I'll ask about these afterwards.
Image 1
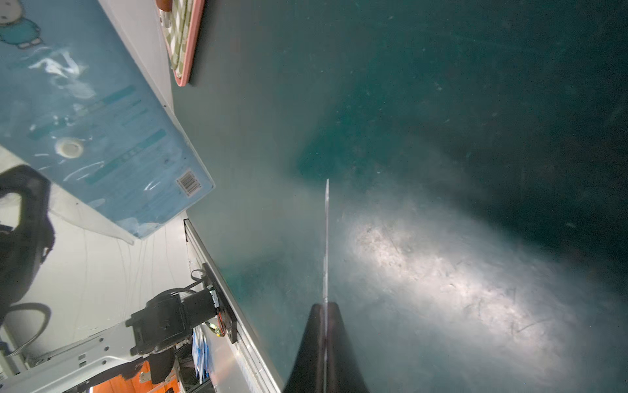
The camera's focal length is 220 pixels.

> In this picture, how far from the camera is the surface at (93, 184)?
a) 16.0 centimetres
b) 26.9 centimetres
a)
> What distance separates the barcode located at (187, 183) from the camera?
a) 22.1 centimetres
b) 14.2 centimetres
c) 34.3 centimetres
a)
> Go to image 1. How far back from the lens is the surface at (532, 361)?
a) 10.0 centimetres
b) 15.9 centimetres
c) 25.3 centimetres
a)
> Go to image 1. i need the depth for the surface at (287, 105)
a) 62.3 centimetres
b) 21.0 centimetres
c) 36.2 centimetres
b)
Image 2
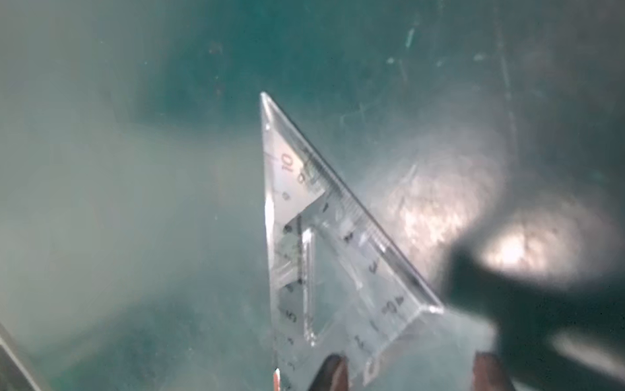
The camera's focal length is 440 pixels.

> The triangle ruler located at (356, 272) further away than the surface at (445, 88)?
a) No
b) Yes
b)
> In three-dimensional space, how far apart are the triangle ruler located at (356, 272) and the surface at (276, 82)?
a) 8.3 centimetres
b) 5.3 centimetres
b)
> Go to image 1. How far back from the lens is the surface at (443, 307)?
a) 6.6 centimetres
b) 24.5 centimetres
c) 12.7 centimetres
c)
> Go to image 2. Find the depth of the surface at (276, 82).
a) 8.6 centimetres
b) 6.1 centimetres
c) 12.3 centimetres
c)
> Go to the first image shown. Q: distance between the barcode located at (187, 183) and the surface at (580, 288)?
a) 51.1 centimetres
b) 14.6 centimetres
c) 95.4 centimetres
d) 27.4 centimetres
d)
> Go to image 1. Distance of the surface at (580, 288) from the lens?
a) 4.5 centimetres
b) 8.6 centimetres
b)
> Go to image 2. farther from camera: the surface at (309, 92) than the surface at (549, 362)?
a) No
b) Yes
b)
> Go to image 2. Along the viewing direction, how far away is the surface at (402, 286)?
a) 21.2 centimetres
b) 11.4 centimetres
b)
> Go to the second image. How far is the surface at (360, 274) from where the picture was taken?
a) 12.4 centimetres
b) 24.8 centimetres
a)
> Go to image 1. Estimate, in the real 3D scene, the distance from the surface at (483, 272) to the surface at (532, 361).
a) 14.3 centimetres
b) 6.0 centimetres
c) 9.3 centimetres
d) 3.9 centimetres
d)
